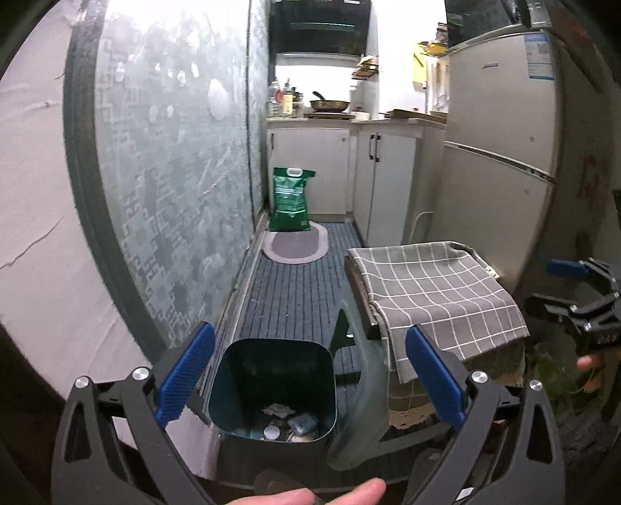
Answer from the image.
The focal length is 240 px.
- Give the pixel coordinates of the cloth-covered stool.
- (439, 295)
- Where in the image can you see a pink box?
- I can't find the pink box in this picture.
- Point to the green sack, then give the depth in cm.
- (290, 200), 150 centimetres
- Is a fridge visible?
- Yes.
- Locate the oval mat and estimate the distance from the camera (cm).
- (296, 247), 139 centimetres
